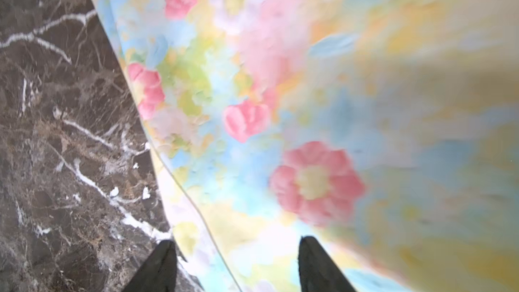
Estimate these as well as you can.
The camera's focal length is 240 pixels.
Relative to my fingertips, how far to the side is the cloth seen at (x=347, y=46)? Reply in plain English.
6.4 cm right to line up with the cloth seen at (x=347, y=46).

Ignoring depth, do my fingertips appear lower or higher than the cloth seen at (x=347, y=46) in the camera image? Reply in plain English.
In the camera image, the fingertips appear lower than the cloth seen at (x=347, y=46).

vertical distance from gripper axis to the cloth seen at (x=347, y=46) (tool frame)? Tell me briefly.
Target offset 5.7 cm up.

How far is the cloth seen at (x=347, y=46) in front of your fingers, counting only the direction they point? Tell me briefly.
About 8.2 cm, forward only.

